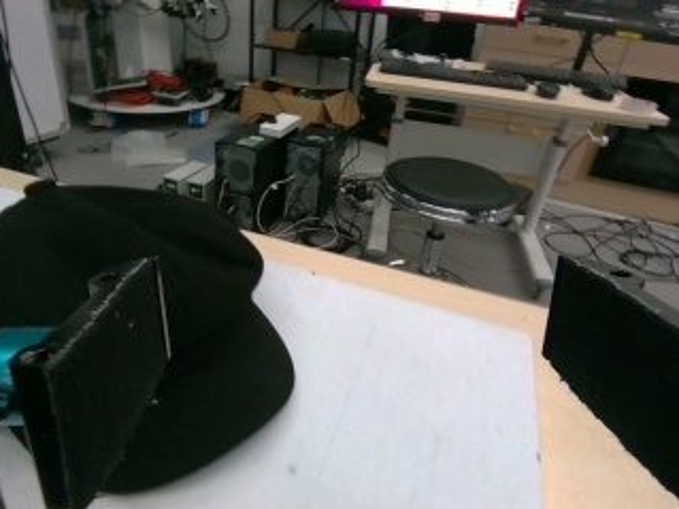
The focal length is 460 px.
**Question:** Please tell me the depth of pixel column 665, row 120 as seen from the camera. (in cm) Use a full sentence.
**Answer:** Pixel column 665, row 120 appears at a camera distance of 127.7cm.

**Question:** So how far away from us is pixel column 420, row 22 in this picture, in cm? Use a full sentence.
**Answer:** From the lens, pixel column 420, row 22 is about 166.5cm away.

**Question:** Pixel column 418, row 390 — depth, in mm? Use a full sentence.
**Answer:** From the lens, pixel column 418, row 390 is about 329mm away.

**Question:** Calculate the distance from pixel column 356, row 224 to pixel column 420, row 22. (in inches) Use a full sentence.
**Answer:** From pixel column 356, row 224 to pixel column 420, row 22 it is 31.1in.

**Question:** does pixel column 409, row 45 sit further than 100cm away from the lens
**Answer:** Yep.

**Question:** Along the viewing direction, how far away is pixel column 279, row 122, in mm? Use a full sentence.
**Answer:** Relative to the camera, pixel column 279, row 122 sits at a depth of 1772mm.

